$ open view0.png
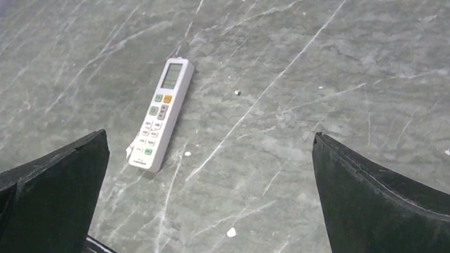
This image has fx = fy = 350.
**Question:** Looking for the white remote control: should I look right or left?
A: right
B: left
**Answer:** B: left

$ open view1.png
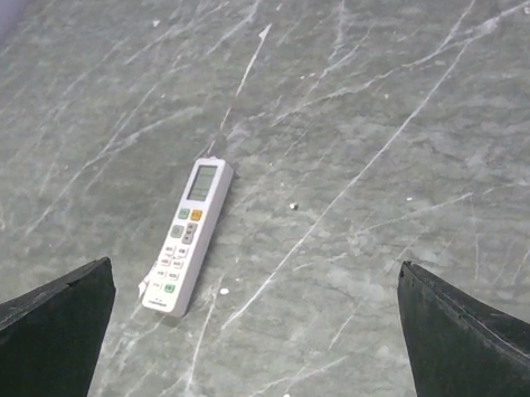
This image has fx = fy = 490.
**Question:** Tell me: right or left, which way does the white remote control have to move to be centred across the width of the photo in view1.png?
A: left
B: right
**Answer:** B: right

